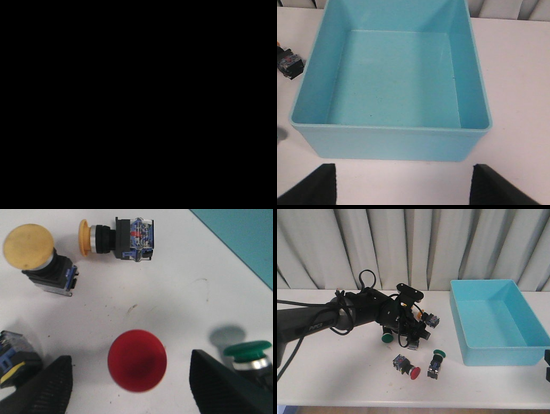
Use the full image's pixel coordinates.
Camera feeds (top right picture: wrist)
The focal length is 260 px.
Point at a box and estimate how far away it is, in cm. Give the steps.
Location: (389, 139)
Edges: (303, 80), (482, 80)
Size in the image = 482 − 303 = 179 px
Real size ≈ 23.4 cm
Depth = focal length × real size / size in the image = 260 × 23.4 / 179 = 34.0 cm
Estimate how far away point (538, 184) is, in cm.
37.5
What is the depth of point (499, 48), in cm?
52.9
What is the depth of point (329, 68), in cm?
43.2
